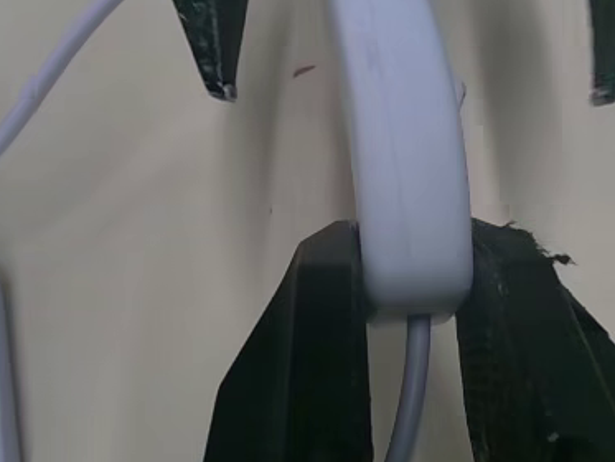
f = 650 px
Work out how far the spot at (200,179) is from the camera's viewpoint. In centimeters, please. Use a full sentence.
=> The spot at (200,179) has a depth from the camera of 18.3 centimetres.
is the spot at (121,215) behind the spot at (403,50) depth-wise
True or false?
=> true
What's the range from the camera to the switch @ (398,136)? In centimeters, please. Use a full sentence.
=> From where the picture was taken, the switch @ (398,136) is about 7.7 centimetres away.
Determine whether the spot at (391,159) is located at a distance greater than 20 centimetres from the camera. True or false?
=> false
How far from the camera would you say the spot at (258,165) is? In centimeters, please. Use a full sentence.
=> The photo places the spot at (258,165) at a depth of 18.1 centimetres.
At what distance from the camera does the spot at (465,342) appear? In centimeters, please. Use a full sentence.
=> The camera sees the spot at (465,342) at a depth of 8.5 centimetres.
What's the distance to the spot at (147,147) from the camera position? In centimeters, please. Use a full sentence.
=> Looking through the camera, the spot at (147,147) is about 19.1 centimetres away.
